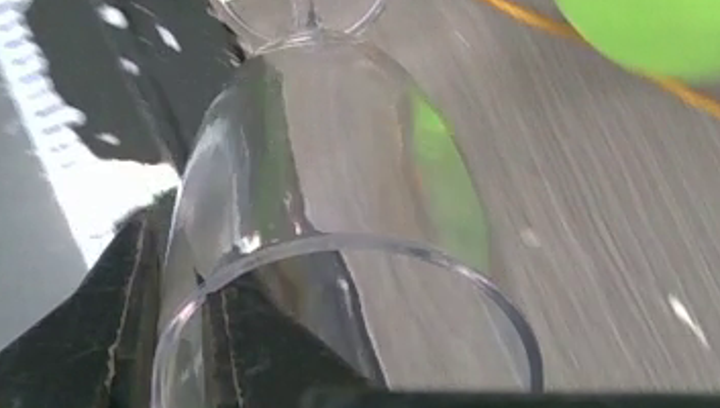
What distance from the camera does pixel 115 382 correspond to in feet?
0.264

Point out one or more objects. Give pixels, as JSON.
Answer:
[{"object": "clear wine glass", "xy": [329, 141]}]

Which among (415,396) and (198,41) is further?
(198,41)

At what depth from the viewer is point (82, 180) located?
486mm

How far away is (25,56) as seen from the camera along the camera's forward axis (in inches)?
18.81

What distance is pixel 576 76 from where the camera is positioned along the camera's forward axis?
18.97 inches

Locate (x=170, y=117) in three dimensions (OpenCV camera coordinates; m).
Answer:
(-0.106, -0.048, 0.483)

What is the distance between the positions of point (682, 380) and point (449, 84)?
194 mm

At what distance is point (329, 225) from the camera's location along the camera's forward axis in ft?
0.392

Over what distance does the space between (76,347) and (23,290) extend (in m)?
0.440

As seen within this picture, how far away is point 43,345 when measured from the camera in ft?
0.290

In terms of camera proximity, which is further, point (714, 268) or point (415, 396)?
point (714, 268)

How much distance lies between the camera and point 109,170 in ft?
1.592

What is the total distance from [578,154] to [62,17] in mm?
290

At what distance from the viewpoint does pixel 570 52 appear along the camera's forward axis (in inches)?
18.91

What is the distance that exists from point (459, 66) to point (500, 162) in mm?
55

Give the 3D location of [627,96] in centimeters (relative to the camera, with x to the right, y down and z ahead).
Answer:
(13.4, -5.6, 48.3)
